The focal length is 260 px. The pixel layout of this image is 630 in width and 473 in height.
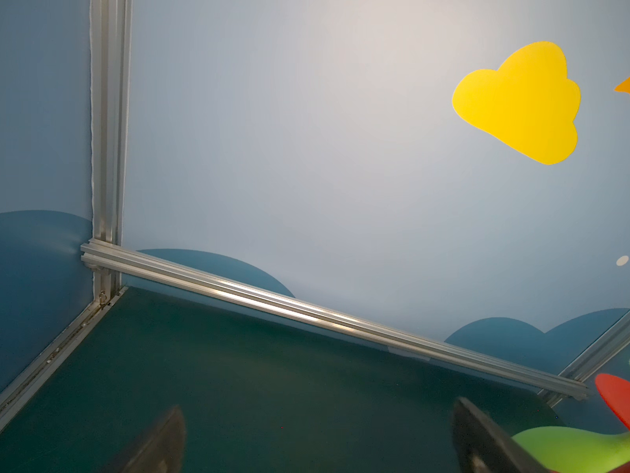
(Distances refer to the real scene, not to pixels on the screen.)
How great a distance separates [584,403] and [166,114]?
116.0 cm

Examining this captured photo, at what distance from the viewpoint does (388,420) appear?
0.48m

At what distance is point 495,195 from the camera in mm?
504

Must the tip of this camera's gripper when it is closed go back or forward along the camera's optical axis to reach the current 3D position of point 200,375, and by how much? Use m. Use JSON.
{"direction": "forward", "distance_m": 0.326}

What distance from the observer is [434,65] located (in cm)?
41.6

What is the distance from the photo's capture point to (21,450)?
270 mm

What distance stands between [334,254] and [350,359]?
22.5 cm

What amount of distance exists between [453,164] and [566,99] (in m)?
0.18

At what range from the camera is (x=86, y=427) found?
30.8 centimetres

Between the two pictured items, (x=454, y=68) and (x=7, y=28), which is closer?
(x=7, y=28)

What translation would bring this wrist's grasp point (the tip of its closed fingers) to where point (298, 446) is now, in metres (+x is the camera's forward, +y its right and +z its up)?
(0.291, -0.024, -0.240)

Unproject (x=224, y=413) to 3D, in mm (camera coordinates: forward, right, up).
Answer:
(379, -137, -250)

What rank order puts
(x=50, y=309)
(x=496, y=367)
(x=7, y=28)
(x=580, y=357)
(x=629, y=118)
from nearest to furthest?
(x=7, y=28), (x=50, y=309), (x=629, y=118), (x=496, y=367), (x=580, y=357)

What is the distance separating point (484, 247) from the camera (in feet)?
1.80

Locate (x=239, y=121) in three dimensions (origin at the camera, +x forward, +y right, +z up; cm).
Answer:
(42.6, -11.7, 16.1)

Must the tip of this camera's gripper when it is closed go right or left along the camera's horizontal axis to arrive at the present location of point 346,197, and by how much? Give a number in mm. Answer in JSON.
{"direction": "right", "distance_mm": 57}

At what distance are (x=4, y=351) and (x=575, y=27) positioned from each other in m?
0.86

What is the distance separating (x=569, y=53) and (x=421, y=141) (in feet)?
0.76

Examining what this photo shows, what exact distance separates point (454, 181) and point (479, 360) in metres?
0.44

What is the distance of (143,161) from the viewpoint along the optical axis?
438mm

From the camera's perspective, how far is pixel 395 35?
0.40 m

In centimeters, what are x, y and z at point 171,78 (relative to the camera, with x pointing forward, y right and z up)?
(39.9, -20.4, 20.5)

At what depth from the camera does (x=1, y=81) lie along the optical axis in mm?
277

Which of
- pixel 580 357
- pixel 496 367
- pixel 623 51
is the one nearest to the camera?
pixel 623 51

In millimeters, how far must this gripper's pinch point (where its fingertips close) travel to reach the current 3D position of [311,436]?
393

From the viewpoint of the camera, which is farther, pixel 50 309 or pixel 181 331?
pixel 181 331

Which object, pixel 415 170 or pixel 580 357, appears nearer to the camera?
pixel 415 170
